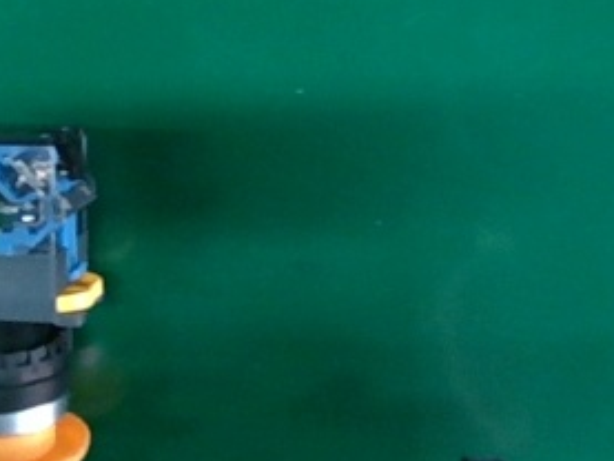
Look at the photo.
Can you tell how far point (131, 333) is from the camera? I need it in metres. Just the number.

0.207

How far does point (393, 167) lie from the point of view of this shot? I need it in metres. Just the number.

0.197

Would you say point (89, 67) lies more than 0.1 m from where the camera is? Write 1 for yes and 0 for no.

1

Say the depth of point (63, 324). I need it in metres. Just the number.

0.192

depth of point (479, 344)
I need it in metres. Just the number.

0.208

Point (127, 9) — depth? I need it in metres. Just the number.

0.187

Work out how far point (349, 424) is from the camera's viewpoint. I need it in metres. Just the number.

0.213

